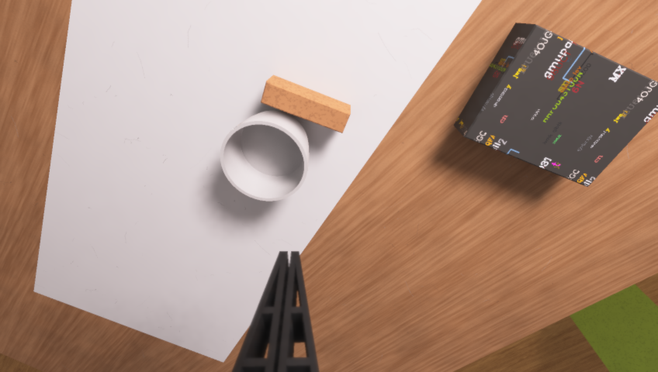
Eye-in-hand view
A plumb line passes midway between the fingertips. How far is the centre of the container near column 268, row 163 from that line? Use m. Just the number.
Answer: 0.040
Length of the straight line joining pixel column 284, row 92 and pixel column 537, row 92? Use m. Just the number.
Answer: 0.153
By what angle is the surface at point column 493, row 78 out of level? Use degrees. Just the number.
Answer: 90
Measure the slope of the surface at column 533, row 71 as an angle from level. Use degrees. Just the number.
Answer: 0
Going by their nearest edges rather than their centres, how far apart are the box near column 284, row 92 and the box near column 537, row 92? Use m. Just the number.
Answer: 0.075
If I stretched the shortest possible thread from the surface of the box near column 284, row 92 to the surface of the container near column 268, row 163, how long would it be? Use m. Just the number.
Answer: 0.005
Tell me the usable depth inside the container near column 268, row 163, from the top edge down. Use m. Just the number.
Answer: 0.029
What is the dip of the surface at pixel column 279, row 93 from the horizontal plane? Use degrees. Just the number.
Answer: 0
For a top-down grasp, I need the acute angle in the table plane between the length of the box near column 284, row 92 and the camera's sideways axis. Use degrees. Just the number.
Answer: 20
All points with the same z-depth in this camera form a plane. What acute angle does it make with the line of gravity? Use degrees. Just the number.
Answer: 61
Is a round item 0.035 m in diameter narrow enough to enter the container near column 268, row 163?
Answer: Yes
